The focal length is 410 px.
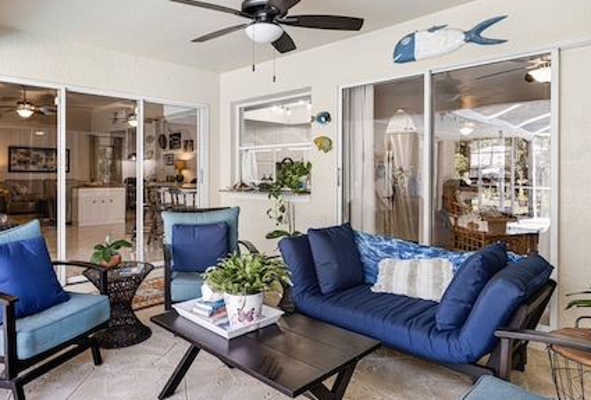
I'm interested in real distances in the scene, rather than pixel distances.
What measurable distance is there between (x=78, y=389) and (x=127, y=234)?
9.07 ft

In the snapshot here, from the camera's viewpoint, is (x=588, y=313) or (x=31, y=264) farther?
(x=588, y=313)

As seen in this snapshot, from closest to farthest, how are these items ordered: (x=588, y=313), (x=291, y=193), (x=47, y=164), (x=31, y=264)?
(x=31, y=264), (x=588, y=313), (x=47, y=164), (x=291, y=193)

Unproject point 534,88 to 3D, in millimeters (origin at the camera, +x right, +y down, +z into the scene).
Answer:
(1856, -886, 3310)

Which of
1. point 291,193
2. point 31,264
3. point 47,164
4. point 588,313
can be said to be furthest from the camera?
point 291,193

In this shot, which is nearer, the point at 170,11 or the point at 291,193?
the point at 170,11

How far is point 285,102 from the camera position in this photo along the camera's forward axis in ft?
17.0

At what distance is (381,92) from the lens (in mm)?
4199

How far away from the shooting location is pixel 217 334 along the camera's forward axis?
215 centimetres

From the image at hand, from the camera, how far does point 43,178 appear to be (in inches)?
162

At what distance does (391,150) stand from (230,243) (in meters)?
1.87

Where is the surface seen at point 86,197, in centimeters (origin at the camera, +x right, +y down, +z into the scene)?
(-246, -3, 461)

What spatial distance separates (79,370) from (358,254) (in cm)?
214

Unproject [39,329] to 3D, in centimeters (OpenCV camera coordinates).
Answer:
(-143, 72, 220)

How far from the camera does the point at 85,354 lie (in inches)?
111

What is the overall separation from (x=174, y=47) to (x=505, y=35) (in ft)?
10.4

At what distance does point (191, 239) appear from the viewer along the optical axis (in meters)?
3.64

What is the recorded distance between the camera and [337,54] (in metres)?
4.36

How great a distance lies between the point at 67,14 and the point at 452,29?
332 centimetres

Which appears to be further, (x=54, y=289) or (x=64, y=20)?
(x=64, y=20)

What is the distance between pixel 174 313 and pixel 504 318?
1.78 m

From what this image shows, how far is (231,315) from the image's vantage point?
2165 millimetres

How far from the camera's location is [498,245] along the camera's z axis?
273cm
